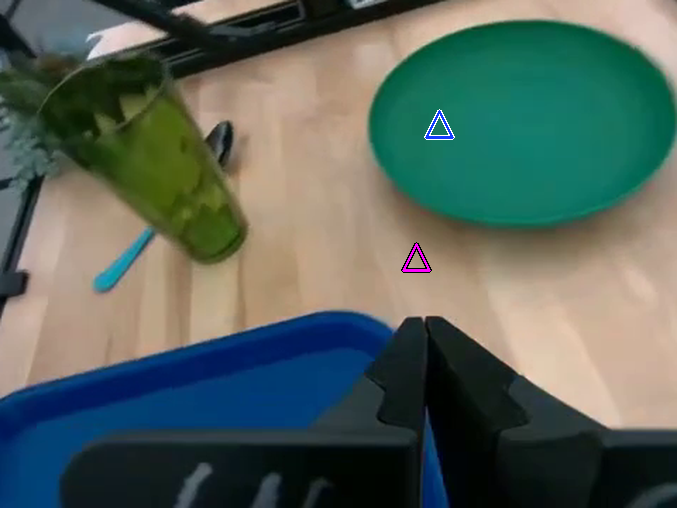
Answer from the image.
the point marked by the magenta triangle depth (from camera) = 35.6 centimetres.
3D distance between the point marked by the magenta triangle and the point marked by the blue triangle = 13.9 centimetres.
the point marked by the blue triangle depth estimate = 41.5 centimetres.
